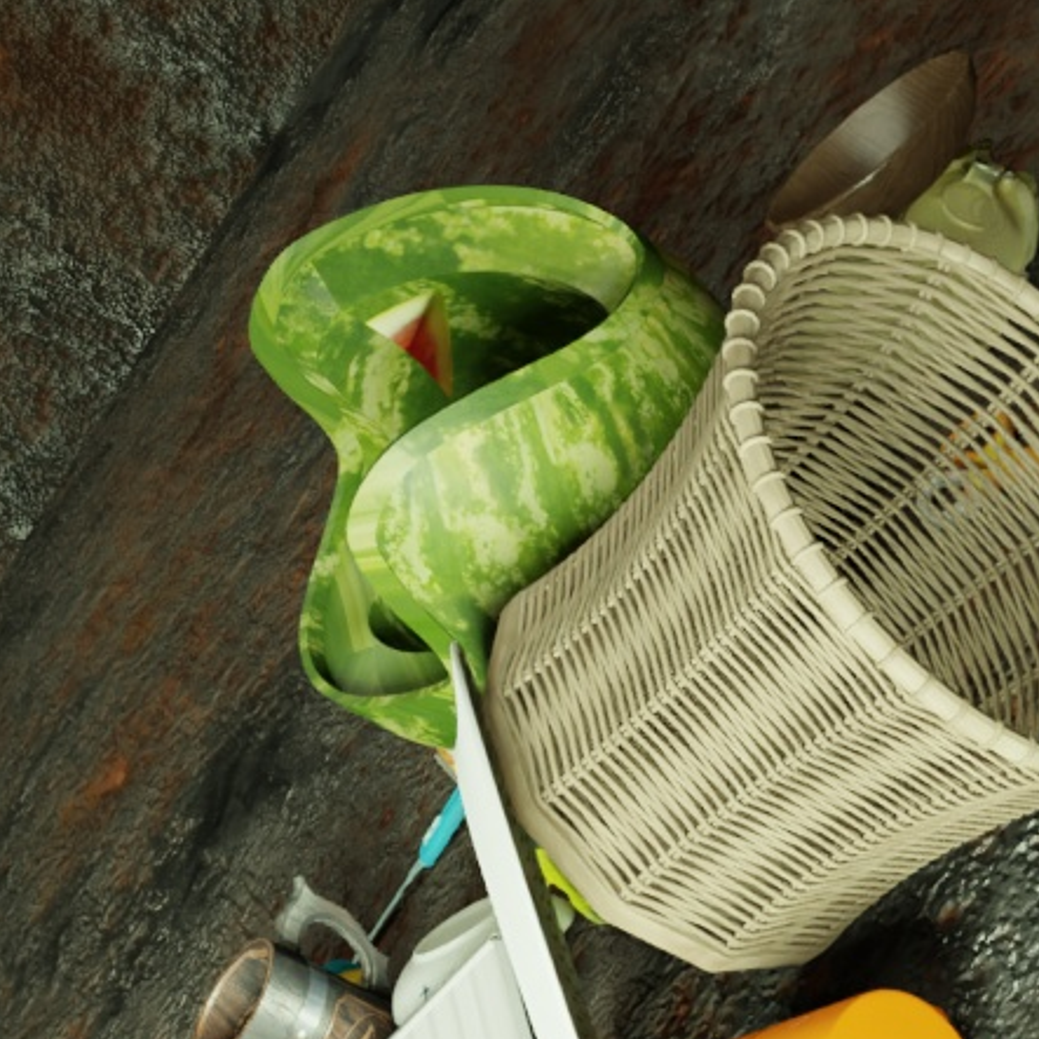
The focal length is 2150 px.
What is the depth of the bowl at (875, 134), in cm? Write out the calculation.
Edges: (776, 230), (968, 54)
Actual size: about 12.0 cm
Apparent size = sqrt((968 - 776)^2 + (230 - 54)^2) = 260 px
Depth = focal length * actual size / apparent size = 2150 * 12.0 / 260 = 99.2 cm
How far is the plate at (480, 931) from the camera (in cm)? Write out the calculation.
Edges: (390, 1007), (569, 905)
Actual size: about 10.2 cm
Apparent size = sqrt((569 - 390)^2 + (1007 - 905)^2) = 206 px
Depth = focal length * actual size / apparent size = 2150 * 10.2 / 206 = 106.5 cm
